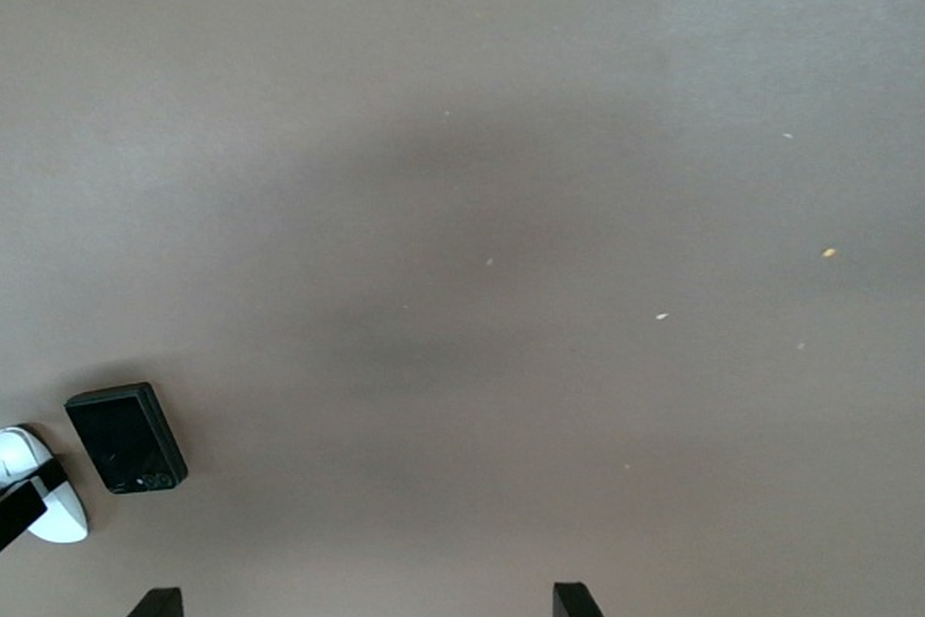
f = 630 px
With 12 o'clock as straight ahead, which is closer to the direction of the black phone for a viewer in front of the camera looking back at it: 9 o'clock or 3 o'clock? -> 3 o'clock
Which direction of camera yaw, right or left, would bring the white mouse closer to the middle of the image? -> left
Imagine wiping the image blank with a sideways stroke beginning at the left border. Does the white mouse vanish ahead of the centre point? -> yes
